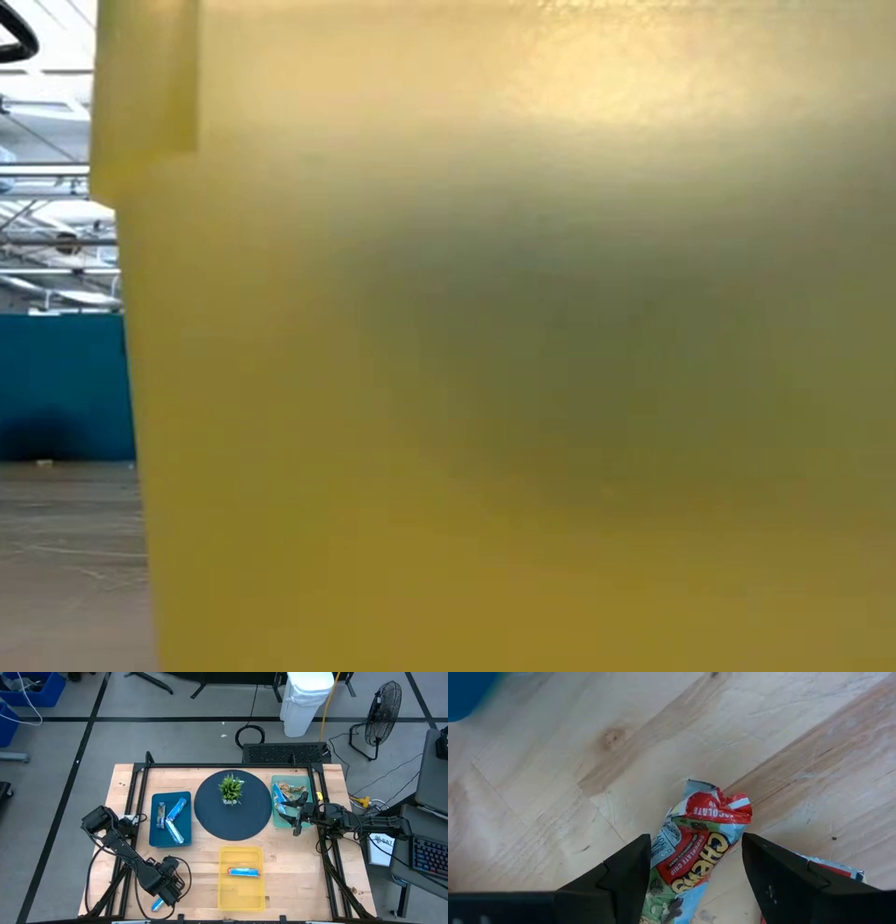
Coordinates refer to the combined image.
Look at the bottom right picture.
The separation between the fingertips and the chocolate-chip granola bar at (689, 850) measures 0.5 in.
